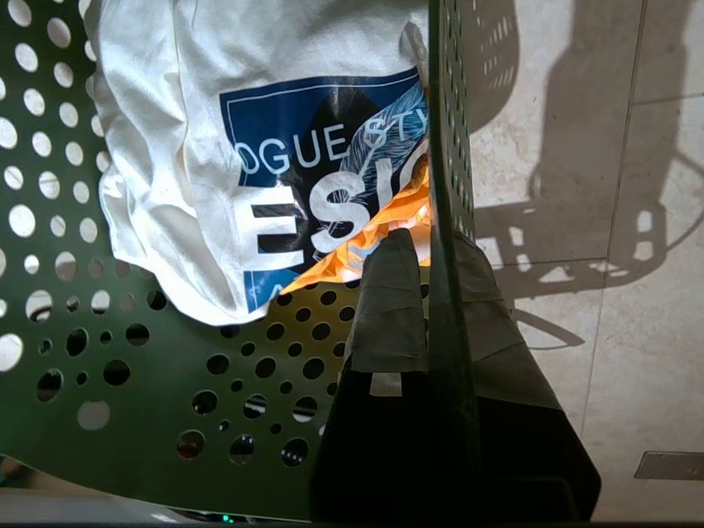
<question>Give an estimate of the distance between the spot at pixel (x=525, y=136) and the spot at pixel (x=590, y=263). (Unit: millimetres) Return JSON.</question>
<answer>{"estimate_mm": 203}</answer>
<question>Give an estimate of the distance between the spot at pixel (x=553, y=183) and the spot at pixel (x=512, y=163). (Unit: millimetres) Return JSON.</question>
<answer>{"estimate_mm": 52}</answer>
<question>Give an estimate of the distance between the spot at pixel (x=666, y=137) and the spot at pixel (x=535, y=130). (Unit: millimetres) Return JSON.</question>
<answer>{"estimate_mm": 120}</answer>
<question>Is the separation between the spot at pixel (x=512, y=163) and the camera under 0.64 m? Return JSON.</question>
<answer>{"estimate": true}</answer>
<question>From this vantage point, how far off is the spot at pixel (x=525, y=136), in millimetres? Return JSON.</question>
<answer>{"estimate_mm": 455}</answer>
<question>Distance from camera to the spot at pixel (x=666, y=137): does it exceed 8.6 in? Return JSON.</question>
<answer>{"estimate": true}</answer>
